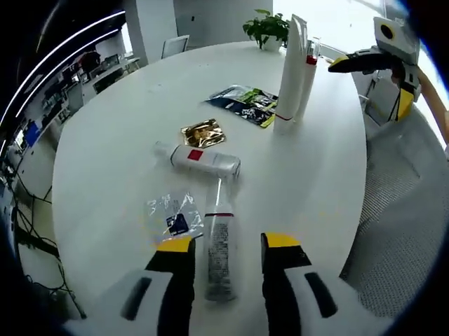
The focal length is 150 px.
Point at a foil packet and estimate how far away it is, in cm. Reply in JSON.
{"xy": [205, 134], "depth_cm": 23.5}
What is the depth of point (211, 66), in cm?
47.5
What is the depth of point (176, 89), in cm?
35.8
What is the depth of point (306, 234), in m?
0.138
